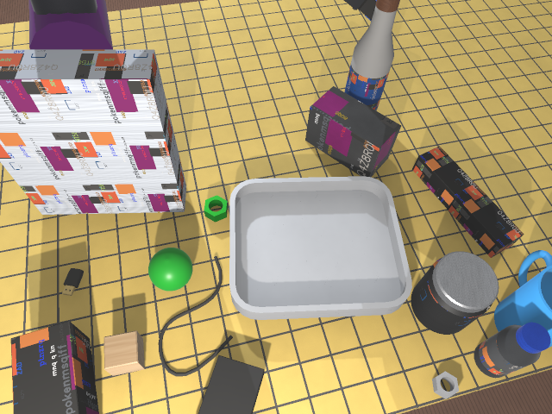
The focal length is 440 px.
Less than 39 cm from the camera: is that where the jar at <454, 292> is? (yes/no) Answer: No.
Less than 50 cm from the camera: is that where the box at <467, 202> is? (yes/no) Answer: No.
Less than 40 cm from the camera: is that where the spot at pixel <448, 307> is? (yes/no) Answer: No.
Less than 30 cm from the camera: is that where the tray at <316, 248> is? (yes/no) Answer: No.
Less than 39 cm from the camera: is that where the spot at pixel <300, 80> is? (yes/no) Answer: No.
